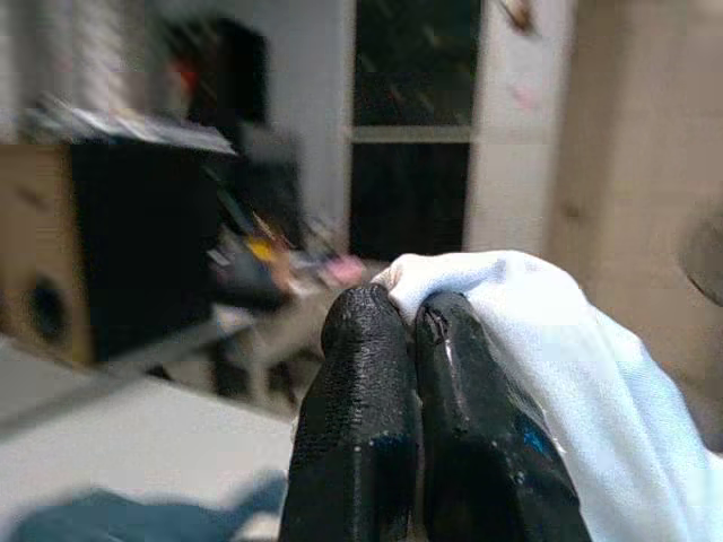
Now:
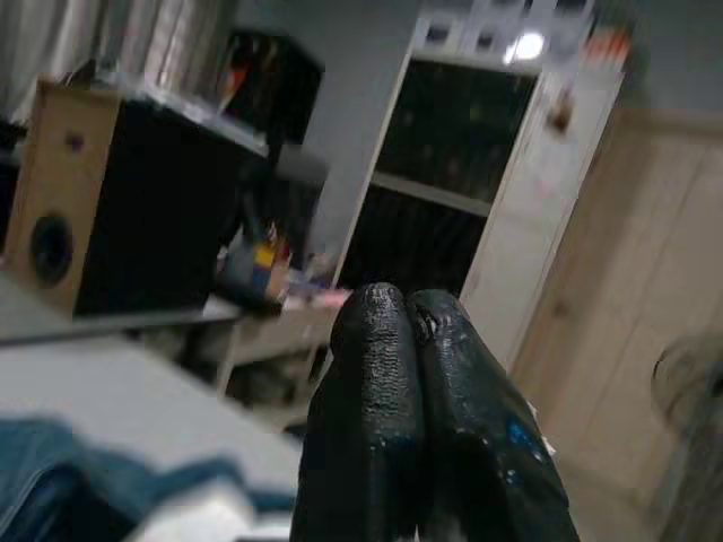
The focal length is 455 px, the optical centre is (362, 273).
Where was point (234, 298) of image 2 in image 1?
[238, 302]
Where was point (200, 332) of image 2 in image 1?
[221, 343]
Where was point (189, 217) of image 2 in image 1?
[172, 238]
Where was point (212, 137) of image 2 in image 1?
[173, 151]
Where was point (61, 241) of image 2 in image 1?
[55, 299]
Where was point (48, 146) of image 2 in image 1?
[9, 209]
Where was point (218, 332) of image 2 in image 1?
[239, 339]
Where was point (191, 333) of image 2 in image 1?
[213, 347]
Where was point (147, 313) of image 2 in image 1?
[162, 343]
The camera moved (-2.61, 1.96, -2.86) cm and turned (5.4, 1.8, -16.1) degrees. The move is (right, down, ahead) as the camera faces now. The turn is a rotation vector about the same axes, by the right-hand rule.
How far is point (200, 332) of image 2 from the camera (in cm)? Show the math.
Match in image 1: (221, 343)
Lens distortion: small
With the camera's turn undone = (221, 343) rotated by (-5.4, -1.8, 16.1) degrees = (183, 343)
Parallax in x = 183 - 200 = -17 px
Pixels from centre = 183 - 362 = -179 px
Depth = (focal length × move right - pixels from centre × move ahead) / parallax = (455 × (-2.61) - (-179) × (-2.86)) / (-17) = (-1187.55 - 511.94) / (-17) = -1699.49 / (-17) = 100.0 cm
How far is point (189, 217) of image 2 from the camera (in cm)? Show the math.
Match in image 1: (172, 238)
Lens distortion: small
With the camera's turn undone = (172, 238) rotated by (-5.4, -1.8, 16.1) degrees = (168, 227)
Parallax in x = 168 - 189 = -21 px
Pixels from centre = 168 - 362 = -194 px
Depth = (focal length × move right - pixels from centre × move ahead) / parallax = (455 × (-2.61) - (-194) × (-2.86)) / (-21) = (-1187.55 - 554.84) / (-21) = -1742.39 / (-21) = 83.0 cm
